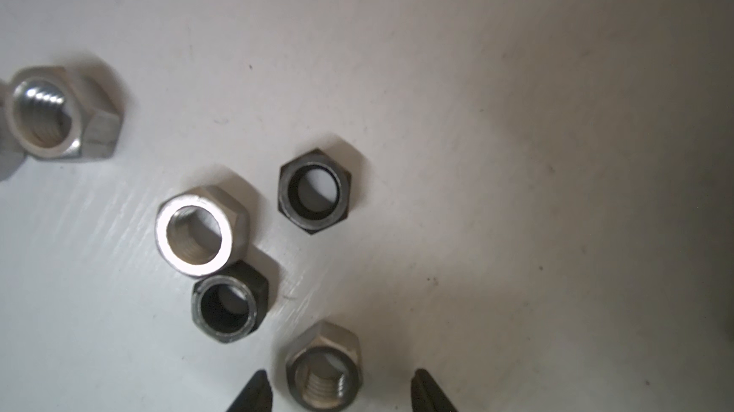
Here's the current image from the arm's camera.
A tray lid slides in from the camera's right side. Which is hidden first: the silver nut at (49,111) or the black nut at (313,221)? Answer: the black nut
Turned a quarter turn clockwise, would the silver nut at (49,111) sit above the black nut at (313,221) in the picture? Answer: yes
